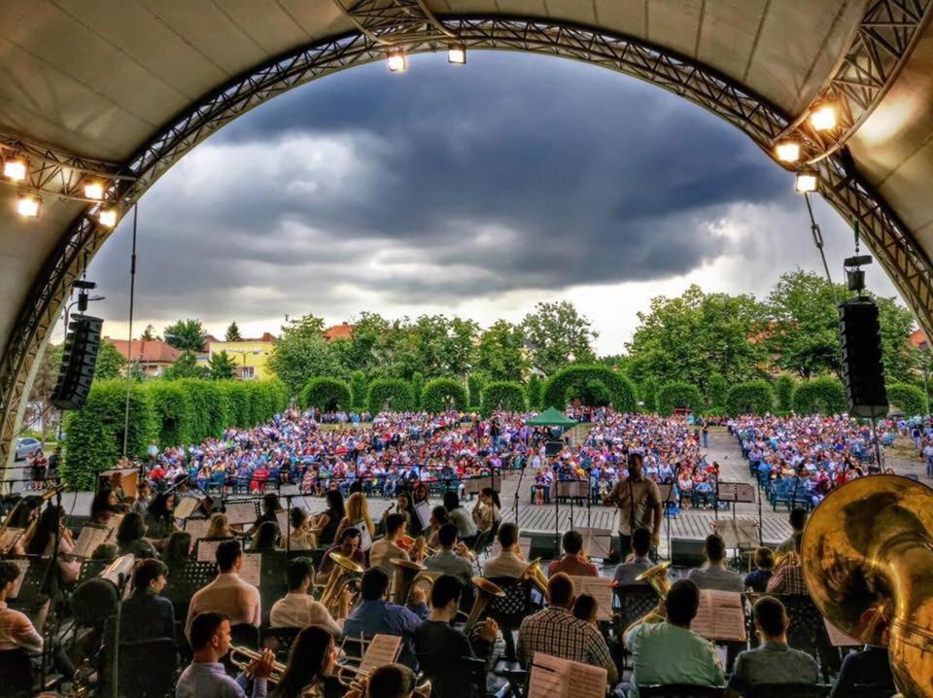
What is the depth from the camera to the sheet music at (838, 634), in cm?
372.5
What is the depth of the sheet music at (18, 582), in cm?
502.0
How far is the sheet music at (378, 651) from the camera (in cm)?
303.5
